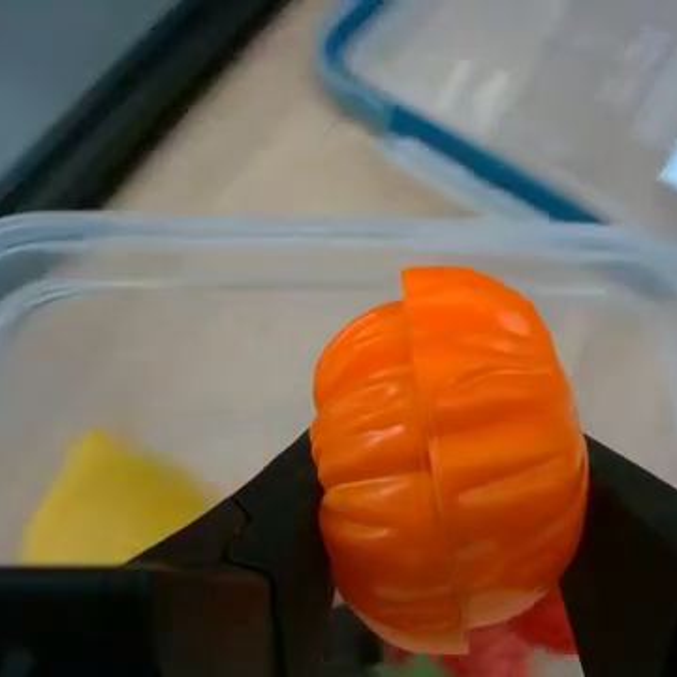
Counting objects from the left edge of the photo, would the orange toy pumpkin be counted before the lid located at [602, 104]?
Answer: Yes
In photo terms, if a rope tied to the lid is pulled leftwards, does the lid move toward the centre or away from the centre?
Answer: Toward the centre
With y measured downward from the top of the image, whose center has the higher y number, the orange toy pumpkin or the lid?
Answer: The orange toy pumpkin
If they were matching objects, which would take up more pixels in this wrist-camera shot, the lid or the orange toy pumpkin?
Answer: The orange toy pumpkin
